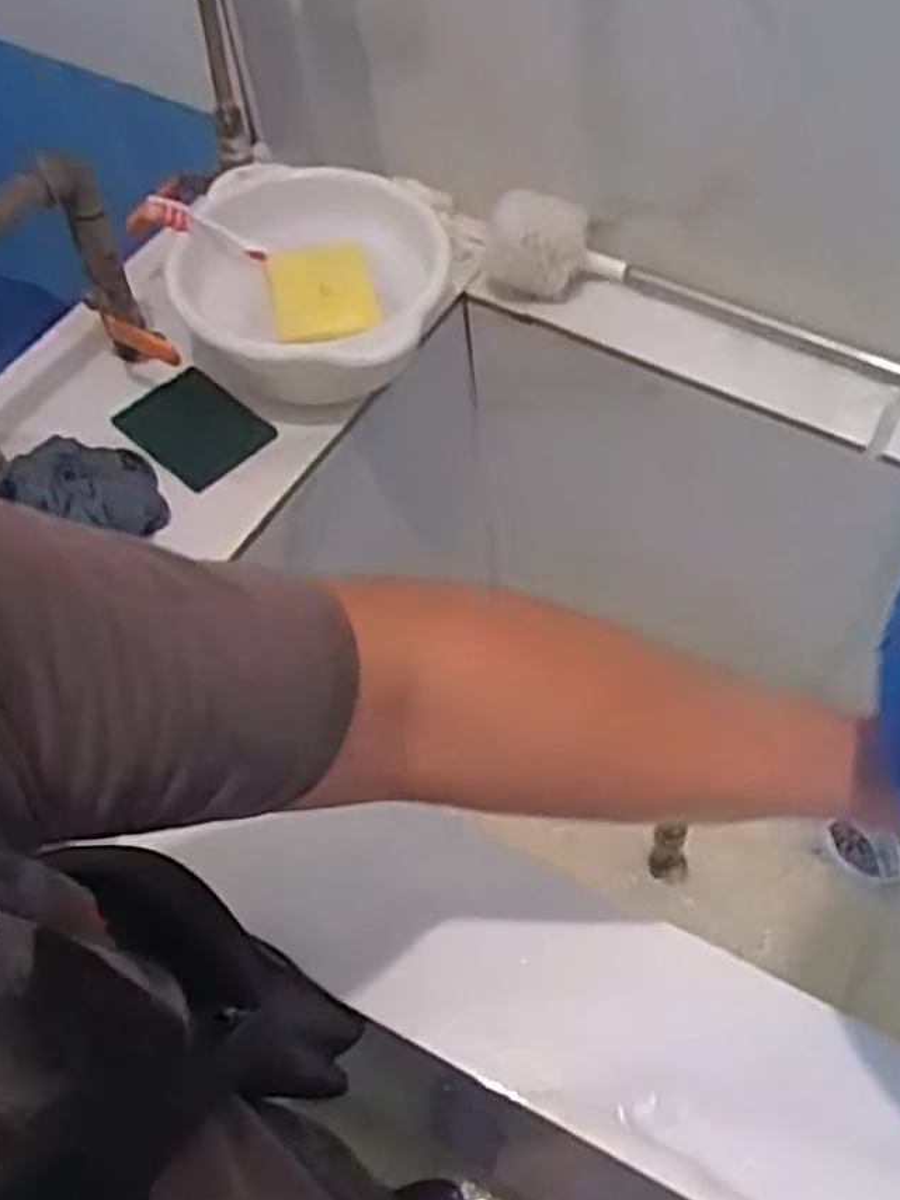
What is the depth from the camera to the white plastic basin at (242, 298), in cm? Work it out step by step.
Edge pixels: (164, 285), (452, 285)
True span parallel to the image plane ~ 21.3 cm
Apparent span = 452 - 164 = 288 px
Focal length ~ 1010 px
Depth = focal length * true span / apparent span = 1010 * 21.3 / 288 = 74.7 cm
